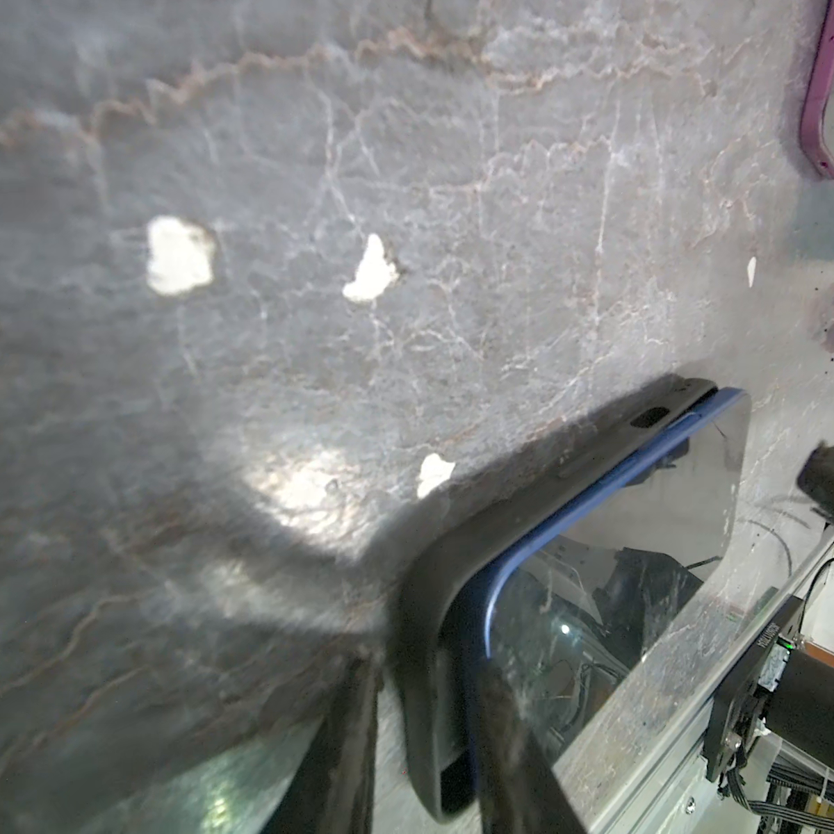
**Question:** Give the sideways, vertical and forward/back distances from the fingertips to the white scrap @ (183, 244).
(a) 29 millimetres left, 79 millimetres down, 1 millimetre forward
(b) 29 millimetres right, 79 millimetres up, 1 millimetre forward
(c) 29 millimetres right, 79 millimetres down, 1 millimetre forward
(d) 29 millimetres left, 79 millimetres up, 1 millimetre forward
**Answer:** d

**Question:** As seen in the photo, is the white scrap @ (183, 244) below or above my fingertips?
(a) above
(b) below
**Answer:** a

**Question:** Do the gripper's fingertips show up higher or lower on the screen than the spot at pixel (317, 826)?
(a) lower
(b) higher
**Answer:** b

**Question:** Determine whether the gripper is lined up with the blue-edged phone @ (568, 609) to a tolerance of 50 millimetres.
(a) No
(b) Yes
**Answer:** b

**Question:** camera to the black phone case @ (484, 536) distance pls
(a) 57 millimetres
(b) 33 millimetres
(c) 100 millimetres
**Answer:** c

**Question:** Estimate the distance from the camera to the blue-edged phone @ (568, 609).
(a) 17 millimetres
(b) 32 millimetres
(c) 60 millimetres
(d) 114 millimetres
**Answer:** d

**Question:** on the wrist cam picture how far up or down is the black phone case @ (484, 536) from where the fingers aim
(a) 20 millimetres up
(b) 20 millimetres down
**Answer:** a

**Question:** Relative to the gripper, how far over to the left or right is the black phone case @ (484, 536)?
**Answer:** 15 millimetres right

